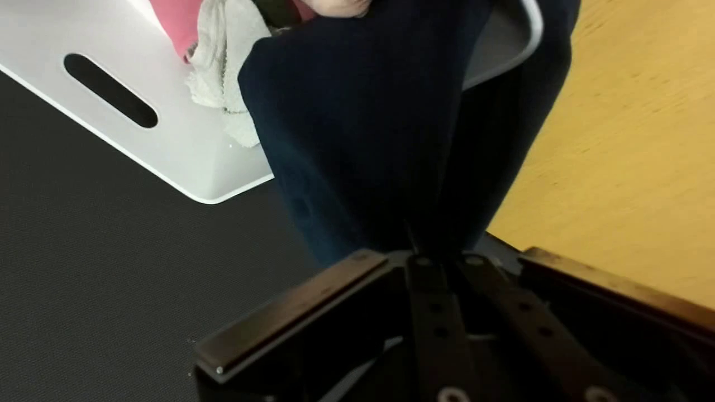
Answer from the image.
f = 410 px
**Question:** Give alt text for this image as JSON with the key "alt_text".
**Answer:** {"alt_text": "A gripper near dark blue cloth hanging over the edge of a white container"}

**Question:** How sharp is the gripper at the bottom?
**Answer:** Somewhat blurry

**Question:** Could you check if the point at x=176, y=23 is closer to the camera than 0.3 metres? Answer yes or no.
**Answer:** no

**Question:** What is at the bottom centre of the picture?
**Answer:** A dark mechanical gripper

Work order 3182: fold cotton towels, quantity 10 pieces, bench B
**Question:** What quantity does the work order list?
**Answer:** The work order lists 10 pieces.

